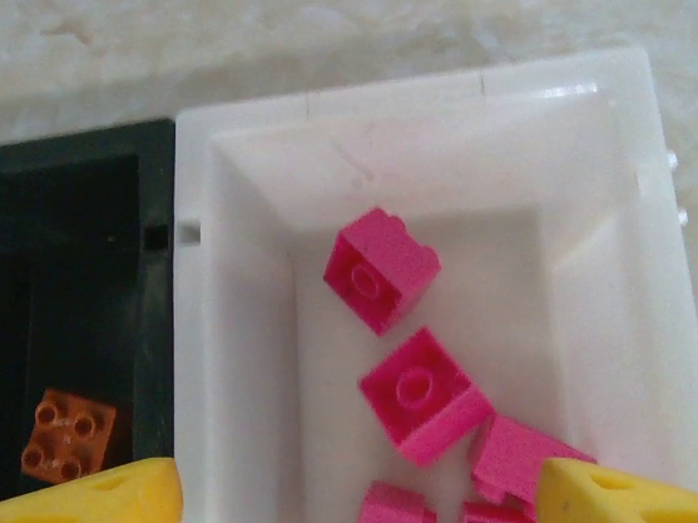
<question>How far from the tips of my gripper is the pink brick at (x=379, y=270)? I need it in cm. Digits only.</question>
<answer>8.1</answer>
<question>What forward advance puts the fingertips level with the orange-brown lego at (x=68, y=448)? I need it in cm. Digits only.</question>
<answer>7.1</answer>
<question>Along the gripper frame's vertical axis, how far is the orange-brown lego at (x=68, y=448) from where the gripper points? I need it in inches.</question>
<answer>down 2.3</answer>
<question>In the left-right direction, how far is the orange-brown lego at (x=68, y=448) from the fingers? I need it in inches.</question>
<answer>left 4.2</answer>
